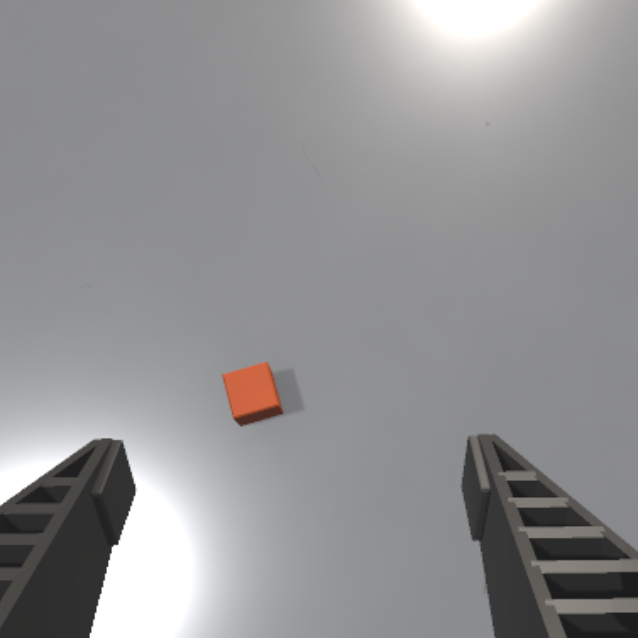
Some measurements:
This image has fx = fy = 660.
the block at [253, 393] to point [131, 22] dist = 29.0 centimeters.
camera depth of point [407, 146] = 44.6 centimeters.
range to the block at [253, 393] = 37.0 centimeters.
point [532, 413] or point [131, 22] farther away = Point [131, 22].
point [115, 462] distance from point [407, 146] = 36.3 centimeters.
point [115, 462] depth (from camera) = 12.6 centimeters.
